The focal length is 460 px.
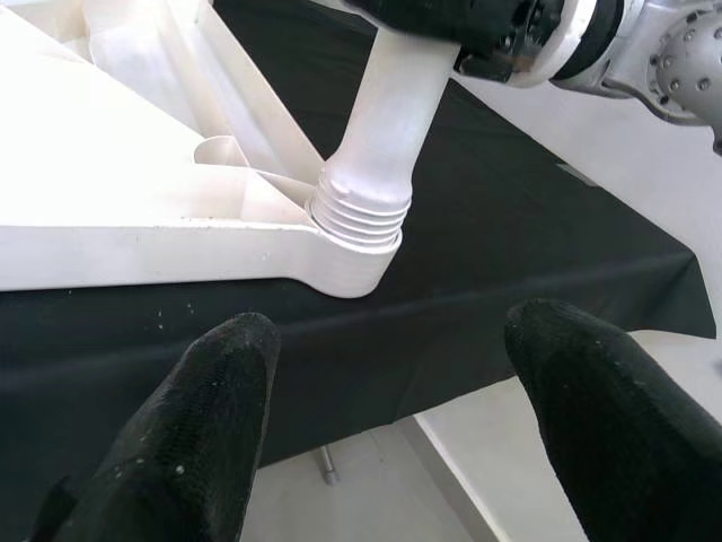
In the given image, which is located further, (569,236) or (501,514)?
(501,514)

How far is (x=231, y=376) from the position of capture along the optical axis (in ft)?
0.24

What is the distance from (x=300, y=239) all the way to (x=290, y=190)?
4.7cm

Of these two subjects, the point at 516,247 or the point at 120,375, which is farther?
the point at 516,247

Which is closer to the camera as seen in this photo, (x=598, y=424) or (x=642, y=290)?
(x=598, y=424)

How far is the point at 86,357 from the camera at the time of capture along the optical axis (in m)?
0.19

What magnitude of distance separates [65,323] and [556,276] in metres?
0.35

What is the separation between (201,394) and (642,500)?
63 mm

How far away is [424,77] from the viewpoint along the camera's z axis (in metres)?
0.21

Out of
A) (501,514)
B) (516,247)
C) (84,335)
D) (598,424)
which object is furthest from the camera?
(501,514)

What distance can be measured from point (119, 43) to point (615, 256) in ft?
1.67

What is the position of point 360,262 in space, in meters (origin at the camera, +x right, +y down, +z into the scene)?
(-0.003, -0.004, 0.253)

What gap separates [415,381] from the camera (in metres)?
0.32

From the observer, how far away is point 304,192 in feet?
0.91

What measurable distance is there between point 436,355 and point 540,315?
232mm

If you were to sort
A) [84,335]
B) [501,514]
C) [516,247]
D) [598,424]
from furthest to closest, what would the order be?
1. [501,514]
2. [516,247]
3. [84,335]
4. [598,424]

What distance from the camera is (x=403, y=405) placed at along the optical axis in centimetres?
32.9

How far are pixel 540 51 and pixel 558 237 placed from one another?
285mm

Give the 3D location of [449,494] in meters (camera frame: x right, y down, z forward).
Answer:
(0.172, 0.458, 0.942)

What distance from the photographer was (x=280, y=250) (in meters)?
0.24

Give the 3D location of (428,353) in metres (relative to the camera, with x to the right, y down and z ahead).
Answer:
(0.042, 0.056, 0.312)

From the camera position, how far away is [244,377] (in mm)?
77

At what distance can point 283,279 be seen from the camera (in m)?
0.26
